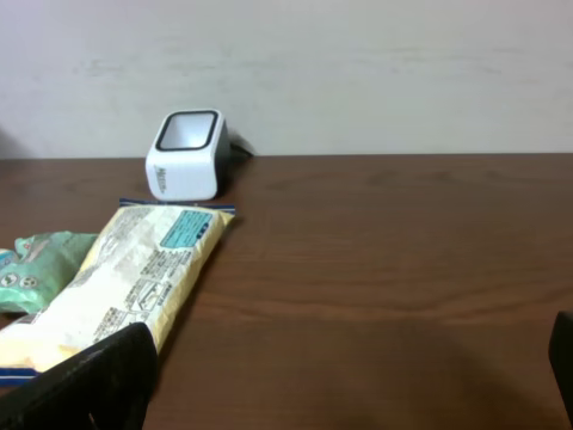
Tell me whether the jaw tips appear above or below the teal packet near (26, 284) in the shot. below
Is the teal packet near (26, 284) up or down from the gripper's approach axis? down
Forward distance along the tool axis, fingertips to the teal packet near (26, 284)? approx. 7.7 in
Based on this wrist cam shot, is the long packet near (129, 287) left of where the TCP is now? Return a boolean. true
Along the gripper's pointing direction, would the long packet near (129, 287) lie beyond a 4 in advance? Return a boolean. true
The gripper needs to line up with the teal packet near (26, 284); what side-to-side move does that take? 10.6 in left
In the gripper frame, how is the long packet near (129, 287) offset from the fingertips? 7.1 in left, 4.6 in down and 7.5 in forward
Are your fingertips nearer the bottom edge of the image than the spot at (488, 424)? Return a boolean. false
